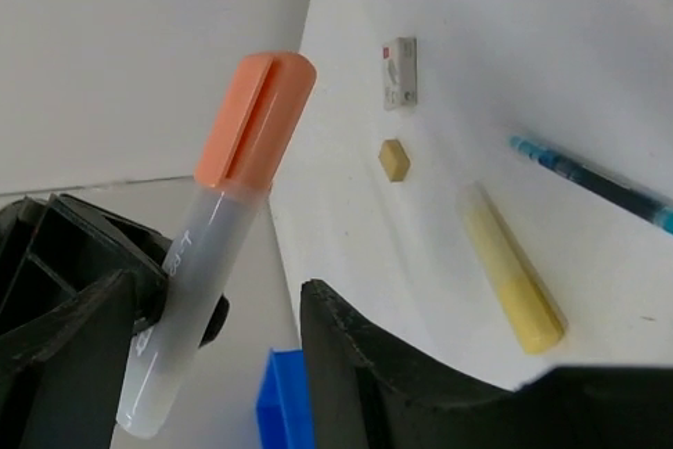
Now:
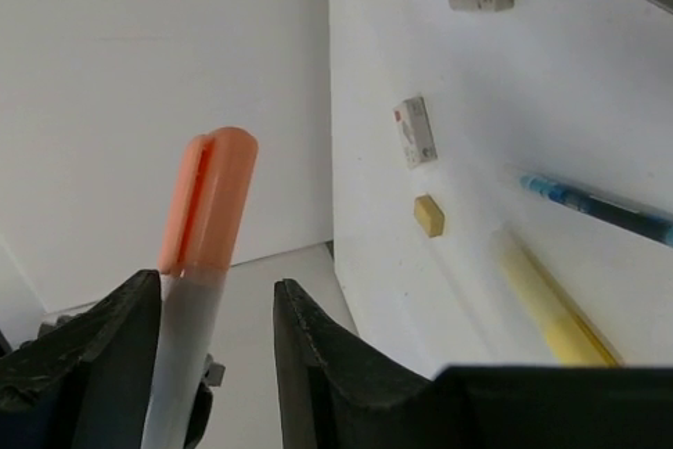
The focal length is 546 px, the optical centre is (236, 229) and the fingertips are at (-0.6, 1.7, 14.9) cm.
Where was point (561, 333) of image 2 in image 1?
[515, 293]
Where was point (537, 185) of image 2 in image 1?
[528, 147]
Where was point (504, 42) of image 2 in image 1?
out of view
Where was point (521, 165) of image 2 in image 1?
[513, 125]
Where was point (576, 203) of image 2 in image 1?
[567, 170]
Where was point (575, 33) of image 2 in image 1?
out of view
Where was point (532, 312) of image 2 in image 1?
[490, 269]
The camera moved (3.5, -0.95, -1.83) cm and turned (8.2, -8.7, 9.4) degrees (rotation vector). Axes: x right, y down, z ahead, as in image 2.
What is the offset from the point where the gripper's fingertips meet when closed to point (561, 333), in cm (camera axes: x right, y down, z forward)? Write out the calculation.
Same point in image 1: (515, 293)
Lens distortion: small
Corrected for the turn = (515, 293) rotated by (-8.2, 8.7, -9.4) degrees = (652, 324)
Parallax in x = 652 - 561 = 91 px
Pixels from centre = 652 - 236 = 416 px
Depth = (focal length * move right - pixels from centre * move ahead) / parallax = (546 * 3.5 - 416 * (-1.83)) / 91 = (1911 - (-761.28)) / 91 = 2672.28 / 91 = 29.4 cm
Right of the camera ≈ 17.7 cm
Down from the camera ≈ 5.6 cm
Offset = (right, down, depth) - fingertips = (17.7, 5.6, 29.4) - (-0.6, 1.7, 14.9) = (18.3, 3.9, 14.5) cm
Is that point where the fingertips would close? no
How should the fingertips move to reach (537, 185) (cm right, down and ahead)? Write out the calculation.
Same point in image 1: (528, 147)
Lens distortion: small
Corrected for the turn = (528, 147) rotated by (-8.2, 8.7, -9.4) degrees = (625, 164)
Parallax in x = 625 - 537 = 88 px
Pixels from centre = 625 - 236 = 389 px
Depth = (focal length * move right - pixels from centre * move ahead) / parallax = (546 * 3.5 - 389 * (-1.83)) / 88 = (1911 - (-711.87)) / 88 = 2622.87 / 88 = 29.8 cm
Right of the camera ≈ 16.6 cm
Down from the camera ≈ -2.5 cm
Offset = (right, down, depth) - fingertips = (16.6, -2.5, 29.8) - (-0.6, 1.7, 14.9) = (17.2, -4.2, 14.9) cm
Is that point where the fingertips would close? no
